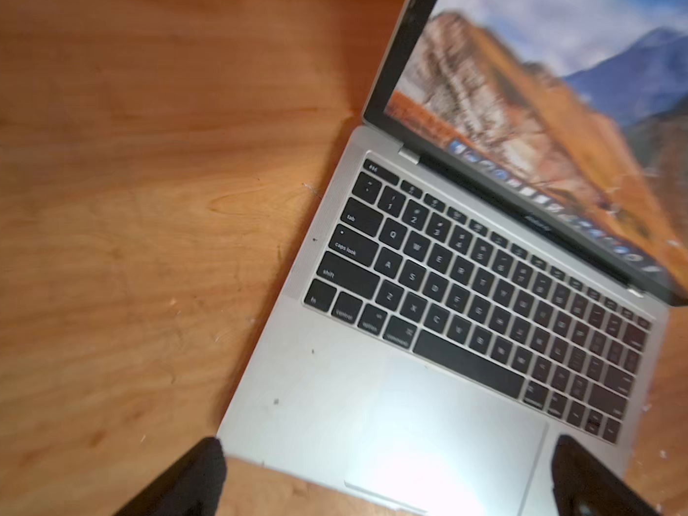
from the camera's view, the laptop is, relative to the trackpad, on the right.
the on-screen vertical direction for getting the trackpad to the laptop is up
